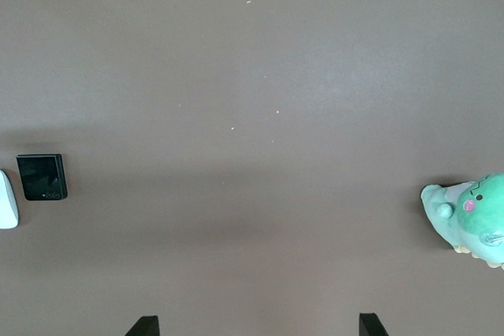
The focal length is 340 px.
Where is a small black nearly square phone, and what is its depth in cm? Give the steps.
Position in the image: (41, 170)
Edge pixels: (38, 154), (45, 199)
Apparent span = sqrt((45 - 38)**2 + (199 - 154)**2) = 46 px
Physical span ~ 8.4 cm
Depth = focal length * physical span / apparent span = 340 * 8.4 / 46 = 62.1 cm
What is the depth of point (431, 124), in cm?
57.6
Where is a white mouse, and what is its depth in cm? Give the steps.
Position in the image: (9, 208)
Edge pixels: (9, 180), (9, 227)
Apparent span = 227 - 180 = 47 px
Physical span ~ 8.9 cm
Depth = focal length * physical span / apparent span = 340 * 8.9 / 47 = 64.4 cm
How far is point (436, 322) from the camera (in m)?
0.669
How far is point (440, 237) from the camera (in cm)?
62.5
